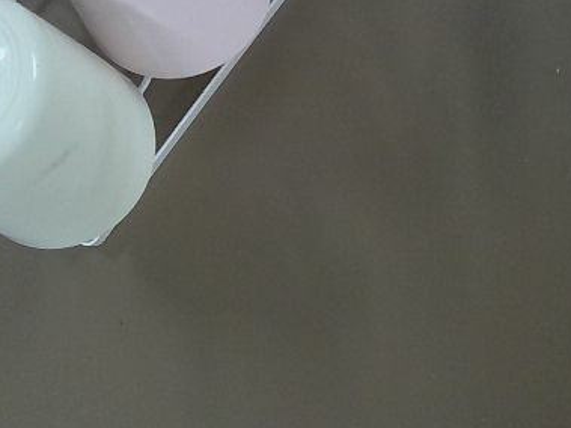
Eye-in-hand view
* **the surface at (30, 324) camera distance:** 0.339m
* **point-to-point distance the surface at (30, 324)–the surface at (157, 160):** 0.100m
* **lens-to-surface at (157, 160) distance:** 0.337m
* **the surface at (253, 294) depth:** 0.341m
